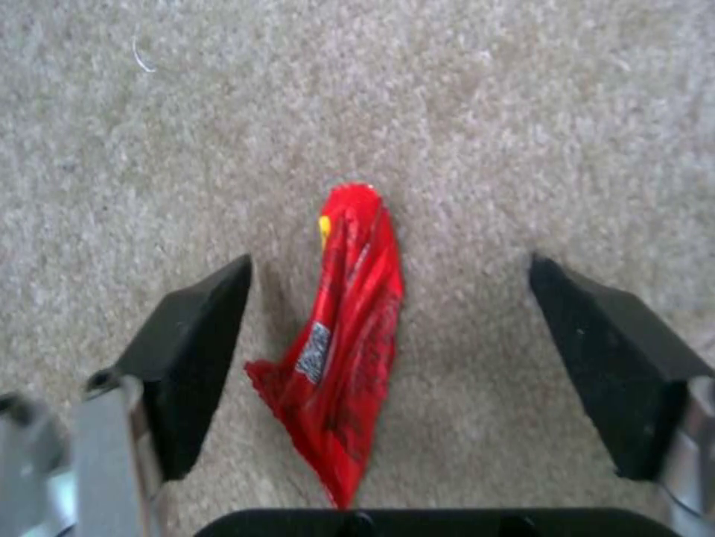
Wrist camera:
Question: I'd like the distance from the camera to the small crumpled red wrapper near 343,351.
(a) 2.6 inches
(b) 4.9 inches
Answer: (b) 4.9 inches

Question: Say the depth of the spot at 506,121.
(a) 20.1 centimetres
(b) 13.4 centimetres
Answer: (b) 13.4 centimetres

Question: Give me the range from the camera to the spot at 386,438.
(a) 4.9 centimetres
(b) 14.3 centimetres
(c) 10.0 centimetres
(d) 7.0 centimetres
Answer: (b) 14.3 centimetres

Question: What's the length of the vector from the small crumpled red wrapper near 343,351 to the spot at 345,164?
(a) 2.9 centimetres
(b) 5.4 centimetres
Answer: (b) 5.4 centimetres

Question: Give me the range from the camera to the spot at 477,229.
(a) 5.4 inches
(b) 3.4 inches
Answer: (a) 5.4 inches

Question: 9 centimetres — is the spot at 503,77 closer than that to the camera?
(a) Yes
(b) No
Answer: (b) No

